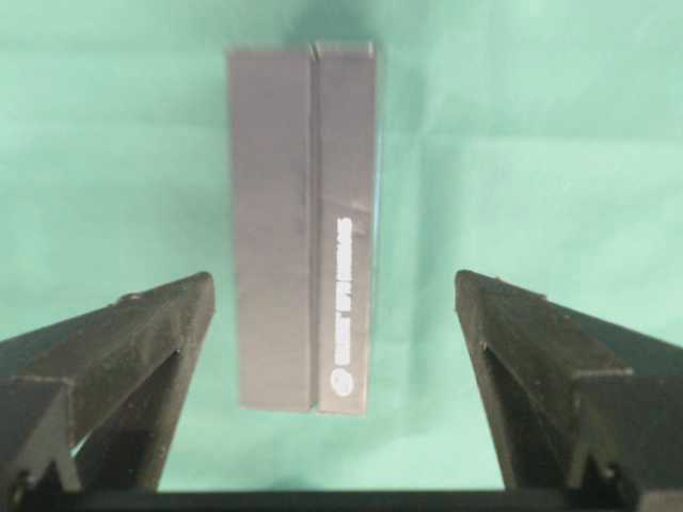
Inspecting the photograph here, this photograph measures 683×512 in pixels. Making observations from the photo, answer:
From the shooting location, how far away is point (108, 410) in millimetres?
111

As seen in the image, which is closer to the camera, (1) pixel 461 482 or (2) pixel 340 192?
(2) pixel 340 192

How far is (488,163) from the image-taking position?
33.9 cm

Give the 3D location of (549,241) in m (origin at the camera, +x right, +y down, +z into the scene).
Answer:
(0.105, -0.012, 0.347)

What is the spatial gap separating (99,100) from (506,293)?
0.275 meters

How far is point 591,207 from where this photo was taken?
34.0cm

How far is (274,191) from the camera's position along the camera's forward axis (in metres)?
0.268

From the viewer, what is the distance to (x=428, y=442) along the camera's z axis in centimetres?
38.6

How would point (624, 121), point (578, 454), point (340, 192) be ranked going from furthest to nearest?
1. point (624, 121)
2. point (340, 192)
3. point (578, 454)

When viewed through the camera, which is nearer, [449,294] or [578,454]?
[578,454]

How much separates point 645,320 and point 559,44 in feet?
0.473

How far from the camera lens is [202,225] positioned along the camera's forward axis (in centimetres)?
36.2

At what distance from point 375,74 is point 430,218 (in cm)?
11.5

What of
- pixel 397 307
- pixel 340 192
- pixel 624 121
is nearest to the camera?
pixel 340 192

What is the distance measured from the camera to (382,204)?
1.153 feet

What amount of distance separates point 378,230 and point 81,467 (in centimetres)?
24.9

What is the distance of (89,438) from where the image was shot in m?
0.126

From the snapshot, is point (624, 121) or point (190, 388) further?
point (190, 388)

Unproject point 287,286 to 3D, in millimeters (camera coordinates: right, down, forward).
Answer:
(-20, 8, 277)

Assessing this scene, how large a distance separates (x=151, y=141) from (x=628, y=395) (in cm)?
30.4

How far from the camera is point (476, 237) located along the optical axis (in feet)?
1.150

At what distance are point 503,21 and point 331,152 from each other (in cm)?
12.1

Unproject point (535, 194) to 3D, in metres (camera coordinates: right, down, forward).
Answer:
(0.097, -0.035, 0.341)
